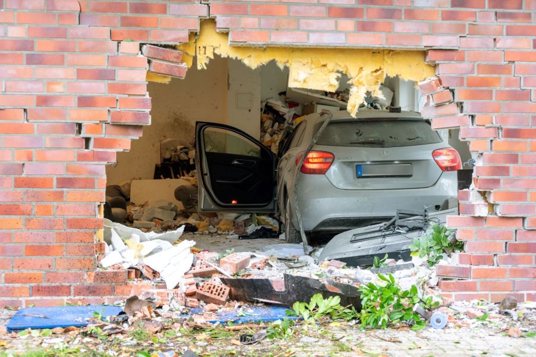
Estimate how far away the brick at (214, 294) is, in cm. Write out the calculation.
Opposite edges: (197, 290), (229, 295)
Actual span ≈ 24.7 cm
Apparent span = √((229 − 197)² + (295 − 290)²) = 32 px
Focal length ≈ 590 px
Distance from the camera = focal length × actual span ÷ apparent span = 590 × 24.7 ÷ 32 = 455.4 cm
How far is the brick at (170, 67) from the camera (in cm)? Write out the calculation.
Opposite edges: (148, 66), (186, 72)
Actual span ≈ 29.4 cm
Apparent span = √((186 − 148)² + (72 − 66)²) = 38 px
Distance from the camera = focal length × actual span ÷ apparent span = 590 × 29.4 ÷ 38 = 456.5 cm
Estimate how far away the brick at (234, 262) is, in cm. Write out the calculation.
Opposite edges: (221, 268), (250, 254)
Actual span ≈ 28.0 cm
Apparent span = √((250 − 221)² + (268 − 254)²) = 32 px
Distance from the camera = focal length × actual span ÷ apparent span = 590 × 28.0 ÷ 32 = 516.2 cm
